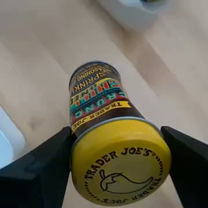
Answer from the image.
(1) Distance from the yellow-lidded spice jar at (96,99) to the spot at (19,61)?
(A) 15.0 cm
(B) 9.7 cm
(C) 23.1 cm
(D) 6.3 cm
Solution: C
(2) Which of the yellow-lidded spice jar at (96,99) and the spot at (182,155) is at the greater distance from the camera?
(A) the yellow-lidded spice jar at (96,99)
(B) the spot at (182,155)
Solution: A
(3) how far away is the spot at (63,186) from the spot at (182,155)
(A) 9.8 cm
(B) 5.4 cm
Solution: B
(4) is the camera less than 60 cm away from the spot at (189,41)
(A) No
(B) Yes
Solution: B
(5) Is the spot at (63,186) or is the spot at (58,106) the farther one from the camera?
(A) the spot at (63,186)
(B) the spot at (58,106)
Solution: B
(6) What distance is the spot at (19,61) from the camera at?
(A) 43.7 cm
(B) 28.9 cm
Solution: B
(7) Distance from camera to the spot at (131,157): does it exceed 3 cm?
(A) Yes
(B) No
Solution: A
